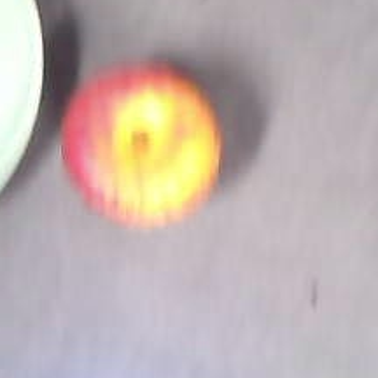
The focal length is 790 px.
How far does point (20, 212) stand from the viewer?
1.324ft

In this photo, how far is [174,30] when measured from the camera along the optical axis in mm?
399

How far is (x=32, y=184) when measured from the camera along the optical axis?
40.4cm

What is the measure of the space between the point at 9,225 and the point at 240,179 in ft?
0.39

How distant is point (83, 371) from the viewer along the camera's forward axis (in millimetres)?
394

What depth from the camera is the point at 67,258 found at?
0.40 metres

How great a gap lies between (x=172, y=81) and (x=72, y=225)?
0.336 feet

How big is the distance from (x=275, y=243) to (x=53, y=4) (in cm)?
16.8

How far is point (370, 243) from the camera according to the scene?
37.9 cm

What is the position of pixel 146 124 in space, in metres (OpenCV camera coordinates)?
(-0.018, -0.027, 0.337)

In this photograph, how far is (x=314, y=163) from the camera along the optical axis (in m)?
0.39

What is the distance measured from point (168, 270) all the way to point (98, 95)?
100 mm

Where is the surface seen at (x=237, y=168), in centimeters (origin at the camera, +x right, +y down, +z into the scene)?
(2.4, -1.0, 39.0)

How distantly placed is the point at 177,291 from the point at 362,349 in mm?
94

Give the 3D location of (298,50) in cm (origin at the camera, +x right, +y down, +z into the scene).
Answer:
(5.5, -7.0, 39.0)

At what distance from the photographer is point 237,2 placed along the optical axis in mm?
395

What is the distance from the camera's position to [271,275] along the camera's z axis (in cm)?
38.5
